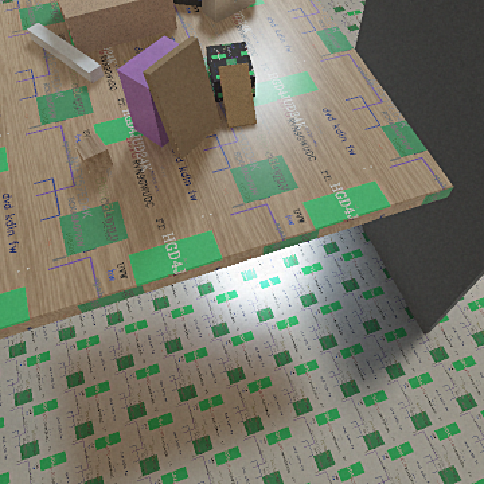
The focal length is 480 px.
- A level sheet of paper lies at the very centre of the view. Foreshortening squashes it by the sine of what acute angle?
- around 59°
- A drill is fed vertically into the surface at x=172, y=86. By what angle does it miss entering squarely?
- around 76°
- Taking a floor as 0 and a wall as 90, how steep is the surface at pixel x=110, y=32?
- around 90°
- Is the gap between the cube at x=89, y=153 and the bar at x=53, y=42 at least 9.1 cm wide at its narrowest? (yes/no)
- yes
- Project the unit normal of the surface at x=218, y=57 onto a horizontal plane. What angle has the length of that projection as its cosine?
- around 90°
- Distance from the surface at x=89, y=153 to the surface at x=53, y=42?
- around 30.0 cm
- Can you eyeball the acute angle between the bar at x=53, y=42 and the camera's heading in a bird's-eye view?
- around 47°
